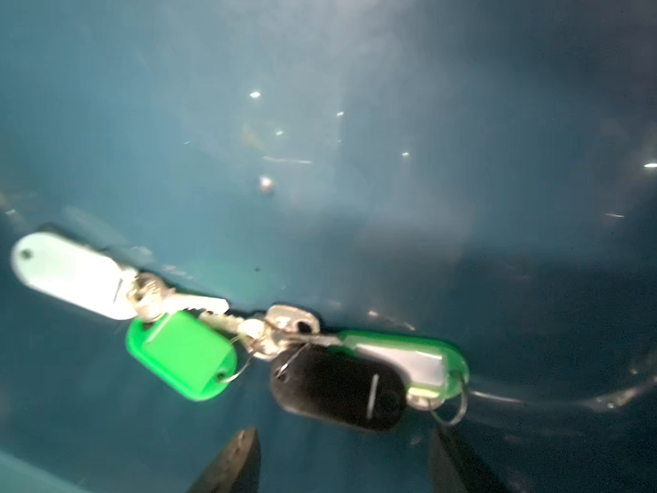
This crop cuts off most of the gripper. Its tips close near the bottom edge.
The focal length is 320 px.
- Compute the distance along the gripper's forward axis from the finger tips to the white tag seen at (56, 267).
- The white tag seen at (56, 267) lies ahead of the gripper tips, along the gripper axis, by 6.1 cm.
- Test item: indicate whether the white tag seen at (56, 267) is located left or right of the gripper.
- To bring the tool in line with the white tag seen at (56, 267), nudge it left.
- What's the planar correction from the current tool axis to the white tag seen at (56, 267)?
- The sideways and vertical offset from the gripper's axis to the white tag seen at (56, 267) is 12.4 cm left and 2.9 cm up.
